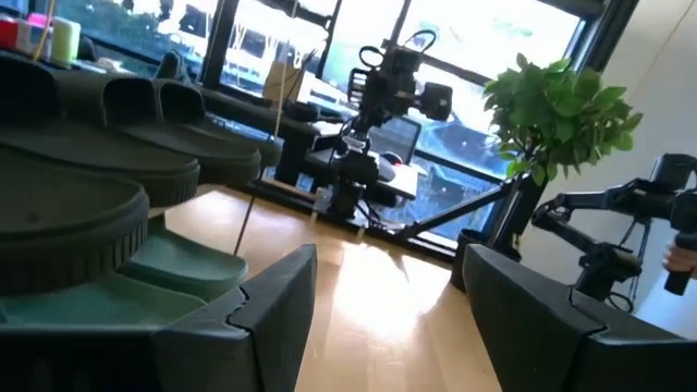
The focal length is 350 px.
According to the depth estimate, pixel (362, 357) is 15.4 inches from the camera.
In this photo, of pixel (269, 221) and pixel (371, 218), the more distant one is pixel (371, 218).
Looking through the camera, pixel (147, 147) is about 10.1 inches away.
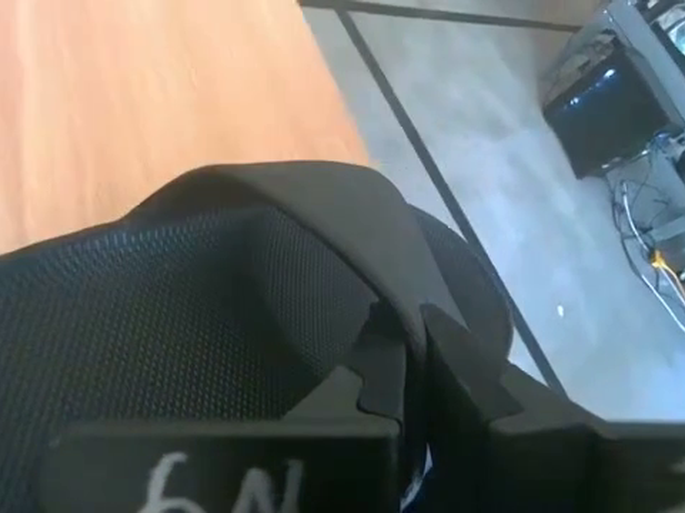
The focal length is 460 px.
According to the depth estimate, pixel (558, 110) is 99.6 inches from the camera.
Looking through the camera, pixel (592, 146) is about 94.8 inches away.
